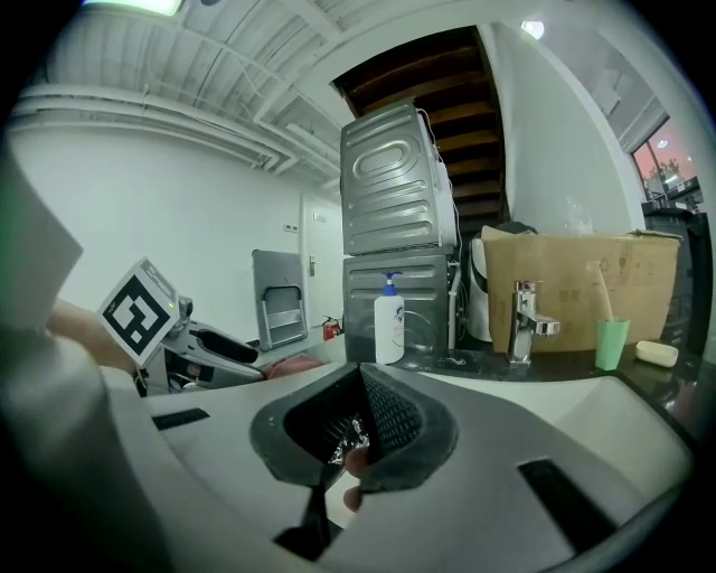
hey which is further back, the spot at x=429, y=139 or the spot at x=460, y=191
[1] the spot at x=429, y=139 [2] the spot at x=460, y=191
2

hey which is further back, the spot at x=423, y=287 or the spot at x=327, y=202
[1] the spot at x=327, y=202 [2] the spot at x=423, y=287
1

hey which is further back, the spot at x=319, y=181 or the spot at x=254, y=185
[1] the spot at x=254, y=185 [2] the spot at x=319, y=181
2

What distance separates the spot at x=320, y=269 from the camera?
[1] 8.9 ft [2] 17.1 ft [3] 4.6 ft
1

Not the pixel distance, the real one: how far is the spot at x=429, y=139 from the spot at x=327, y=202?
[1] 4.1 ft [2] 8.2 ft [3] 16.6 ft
2

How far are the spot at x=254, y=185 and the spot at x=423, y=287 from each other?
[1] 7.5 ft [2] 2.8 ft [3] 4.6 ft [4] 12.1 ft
1

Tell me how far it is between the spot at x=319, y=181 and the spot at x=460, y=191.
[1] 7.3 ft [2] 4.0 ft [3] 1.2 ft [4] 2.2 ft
1

